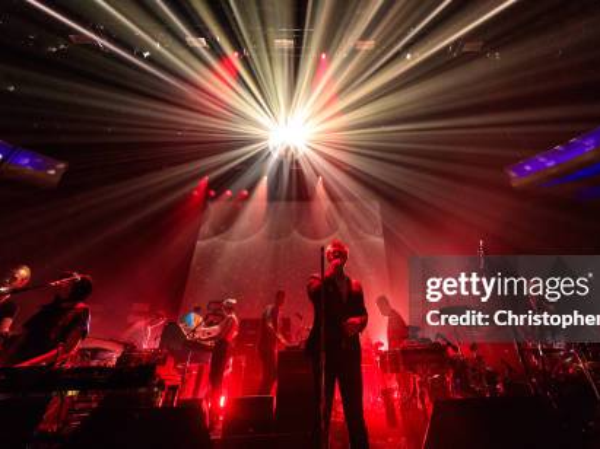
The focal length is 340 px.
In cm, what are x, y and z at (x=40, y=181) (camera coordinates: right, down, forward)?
(-556, -93, 783)

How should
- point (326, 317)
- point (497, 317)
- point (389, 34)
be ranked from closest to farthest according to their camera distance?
point (326, 317) → point (389, 34) → point (497, 317)

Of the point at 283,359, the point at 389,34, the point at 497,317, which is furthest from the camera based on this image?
the point at 497,317

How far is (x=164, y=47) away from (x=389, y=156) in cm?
521

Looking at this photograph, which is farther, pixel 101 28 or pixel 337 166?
pixel 337 166

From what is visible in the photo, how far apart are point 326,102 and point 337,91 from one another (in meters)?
0.48

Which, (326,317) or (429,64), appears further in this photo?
(429,64)

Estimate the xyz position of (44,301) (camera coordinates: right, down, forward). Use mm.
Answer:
(-5957, 1805, 8533)

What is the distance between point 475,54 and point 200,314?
7597 mm

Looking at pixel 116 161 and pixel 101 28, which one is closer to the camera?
pixel 101 28

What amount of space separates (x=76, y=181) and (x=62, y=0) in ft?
16.3

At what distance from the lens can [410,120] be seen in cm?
664

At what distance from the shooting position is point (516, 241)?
294 inches

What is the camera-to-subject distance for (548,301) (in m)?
5.64

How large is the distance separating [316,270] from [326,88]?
15.0ft

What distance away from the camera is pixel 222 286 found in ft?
28.4

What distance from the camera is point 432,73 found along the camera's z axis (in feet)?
17.4

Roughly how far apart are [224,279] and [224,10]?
6016mm

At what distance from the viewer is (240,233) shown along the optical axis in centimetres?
941

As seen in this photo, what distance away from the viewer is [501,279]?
21.5 feet

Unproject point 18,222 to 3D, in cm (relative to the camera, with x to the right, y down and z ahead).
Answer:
(-612, -5, 799)

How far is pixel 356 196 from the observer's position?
31.3 feet

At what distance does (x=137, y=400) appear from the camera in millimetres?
2750
